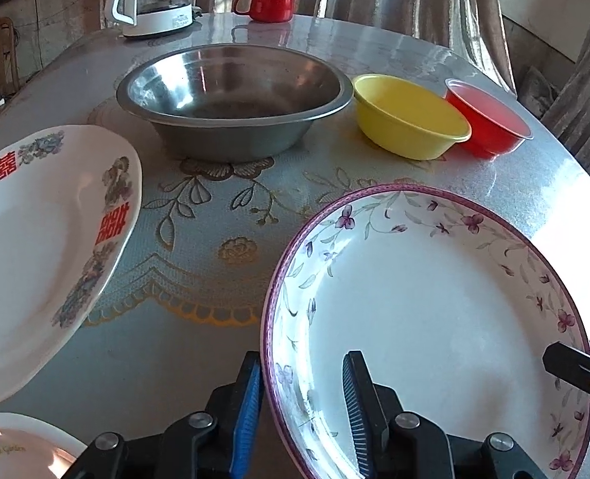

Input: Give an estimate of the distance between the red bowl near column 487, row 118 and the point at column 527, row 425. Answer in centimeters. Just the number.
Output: 26.3
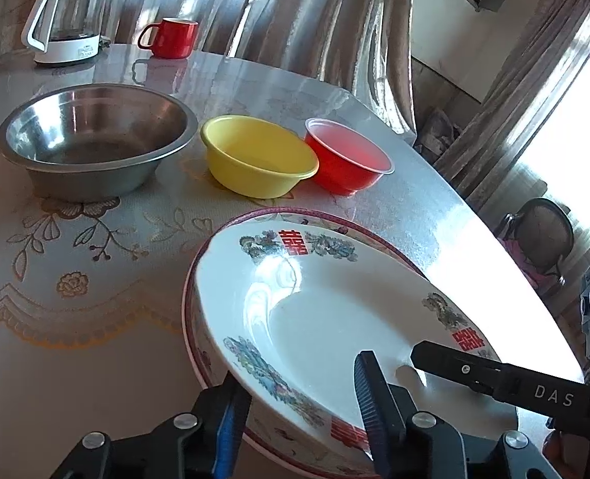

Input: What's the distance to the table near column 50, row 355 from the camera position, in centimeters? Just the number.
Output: 12.3
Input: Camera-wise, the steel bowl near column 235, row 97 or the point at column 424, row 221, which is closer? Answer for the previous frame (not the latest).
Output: point at column 424, row 221
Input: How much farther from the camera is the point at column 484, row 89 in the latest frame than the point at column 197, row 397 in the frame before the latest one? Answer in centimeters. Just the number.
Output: 200.3
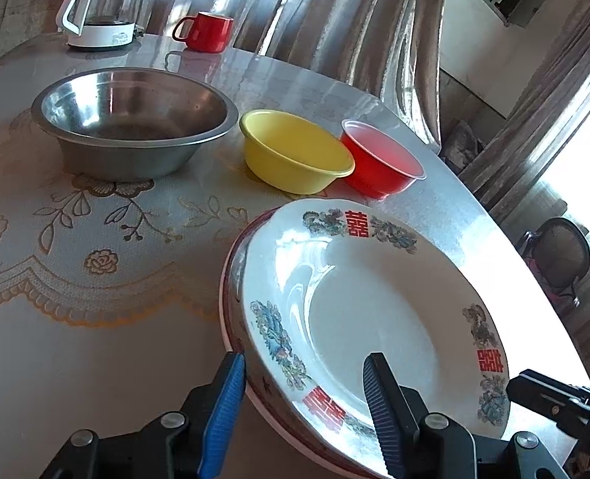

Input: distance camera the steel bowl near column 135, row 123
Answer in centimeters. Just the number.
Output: 25.5
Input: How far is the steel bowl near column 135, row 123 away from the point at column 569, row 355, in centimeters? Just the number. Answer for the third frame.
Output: 66.6
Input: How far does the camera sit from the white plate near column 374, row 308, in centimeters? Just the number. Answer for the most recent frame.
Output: 21.2
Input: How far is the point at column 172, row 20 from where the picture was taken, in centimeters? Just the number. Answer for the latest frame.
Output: 130.1
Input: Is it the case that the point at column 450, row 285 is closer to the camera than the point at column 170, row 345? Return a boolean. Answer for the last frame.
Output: False
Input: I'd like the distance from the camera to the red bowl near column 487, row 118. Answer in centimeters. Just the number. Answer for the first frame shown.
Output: 24.7
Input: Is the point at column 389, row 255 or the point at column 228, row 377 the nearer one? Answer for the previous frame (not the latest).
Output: point at column 228, row 377
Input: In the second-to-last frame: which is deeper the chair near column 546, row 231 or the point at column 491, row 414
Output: chair near column 546, row 231
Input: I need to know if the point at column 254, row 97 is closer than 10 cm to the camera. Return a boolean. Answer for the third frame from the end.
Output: False
